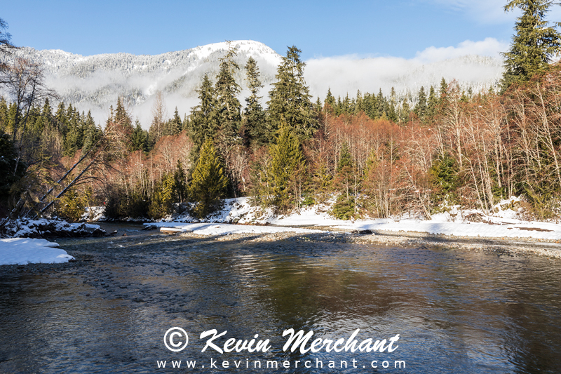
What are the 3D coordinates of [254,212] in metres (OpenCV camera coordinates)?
(-3.78, 3.73, 49.62)

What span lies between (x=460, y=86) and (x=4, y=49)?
4572 centimetres

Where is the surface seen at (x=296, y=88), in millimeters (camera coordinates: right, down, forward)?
(2531, -15081, 51562)

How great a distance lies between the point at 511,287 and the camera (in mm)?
11453

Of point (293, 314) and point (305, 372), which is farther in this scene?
point (293, 314)

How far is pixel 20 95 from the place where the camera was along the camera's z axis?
22125 mm

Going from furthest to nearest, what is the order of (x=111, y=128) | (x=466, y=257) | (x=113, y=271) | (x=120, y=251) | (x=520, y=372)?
(x=111, y=128)
(x=120, y=251)
(x=466, y=257)
(x=113, y=271)
(x=520, y=372)

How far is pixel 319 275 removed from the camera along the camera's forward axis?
45.1ft

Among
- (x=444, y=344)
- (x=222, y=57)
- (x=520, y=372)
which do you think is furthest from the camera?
(x=222, y=57)

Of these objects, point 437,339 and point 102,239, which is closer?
point 437,339

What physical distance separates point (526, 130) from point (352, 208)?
19812 millimetres

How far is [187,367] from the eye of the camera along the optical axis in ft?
19.8

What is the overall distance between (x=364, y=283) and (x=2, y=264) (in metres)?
16.4

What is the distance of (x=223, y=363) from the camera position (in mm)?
6180

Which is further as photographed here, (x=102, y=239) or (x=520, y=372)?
(x=102, y=239)

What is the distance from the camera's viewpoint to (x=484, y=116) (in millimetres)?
35281

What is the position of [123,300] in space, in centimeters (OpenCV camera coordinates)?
(-477, 345, 1018)

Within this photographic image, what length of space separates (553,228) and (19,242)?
36525 mm

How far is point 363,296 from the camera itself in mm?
10531

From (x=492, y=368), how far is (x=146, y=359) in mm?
6273

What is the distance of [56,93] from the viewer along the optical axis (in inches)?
904

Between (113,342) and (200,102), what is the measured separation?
178 feet

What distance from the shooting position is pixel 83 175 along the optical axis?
2745 centimetres
